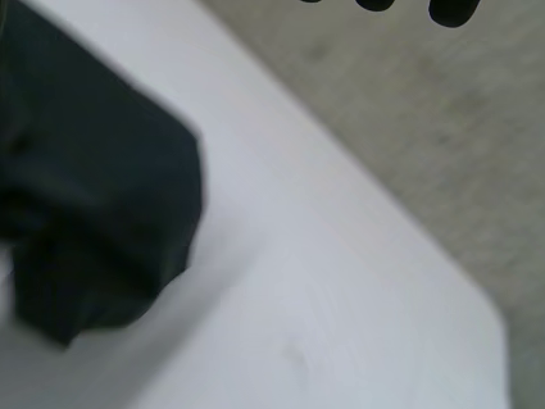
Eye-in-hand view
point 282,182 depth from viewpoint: 55.0 cm
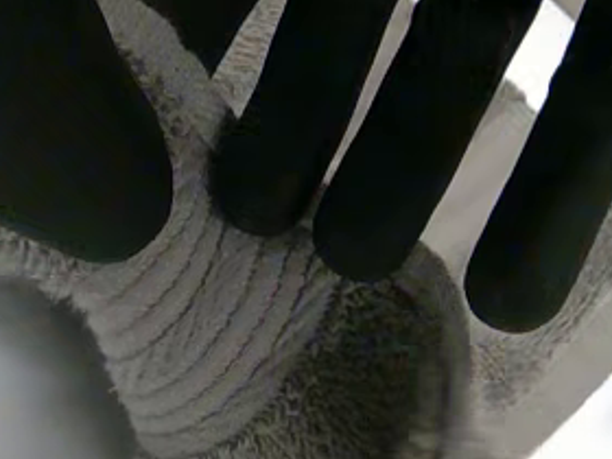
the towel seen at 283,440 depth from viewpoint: 16.0 cm
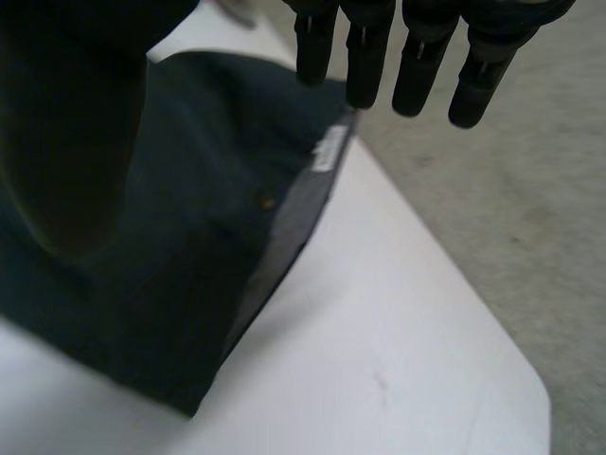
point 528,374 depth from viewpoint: 60.5 cm
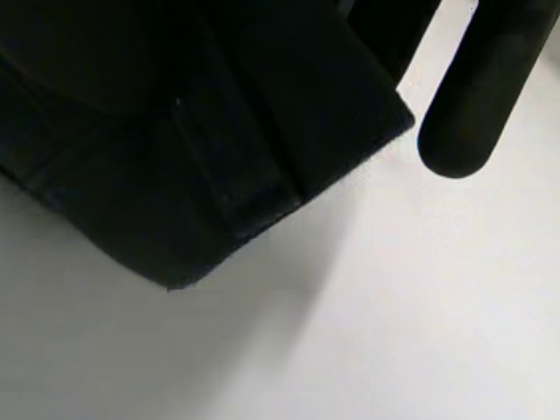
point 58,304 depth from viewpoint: 15.0 cm
